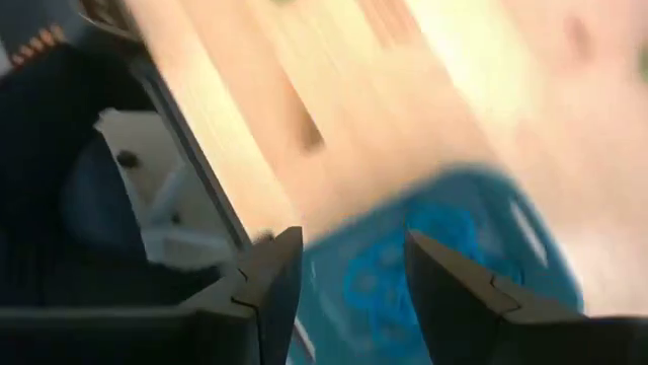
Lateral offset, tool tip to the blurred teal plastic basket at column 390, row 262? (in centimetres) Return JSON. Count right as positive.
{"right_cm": 3.4}
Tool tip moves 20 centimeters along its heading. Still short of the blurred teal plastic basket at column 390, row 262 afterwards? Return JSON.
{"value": false}
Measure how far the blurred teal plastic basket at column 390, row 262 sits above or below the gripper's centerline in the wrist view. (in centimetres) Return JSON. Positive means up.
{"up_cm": -7.4}
